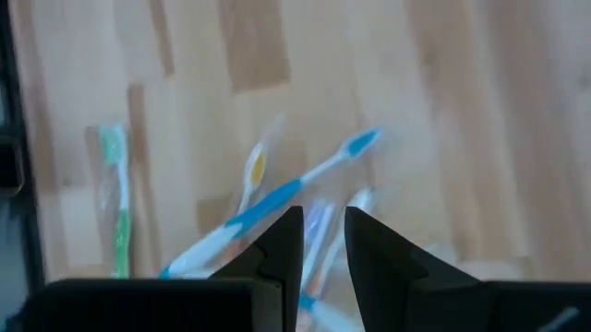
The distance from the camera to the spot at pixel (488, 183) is 192mm.
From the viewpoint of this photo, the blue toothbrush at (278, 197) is 205mm away.
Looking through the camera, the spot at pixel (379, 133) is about 204mm away.
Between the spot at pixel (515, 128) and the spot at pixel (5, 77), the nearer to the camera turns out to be the spot at pixel (515, 128).
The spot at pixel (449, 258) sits 195mm from the camera.
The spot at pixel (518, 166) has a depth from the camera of 189mm.
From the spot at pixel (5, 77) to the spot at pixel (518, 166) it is 406mm.
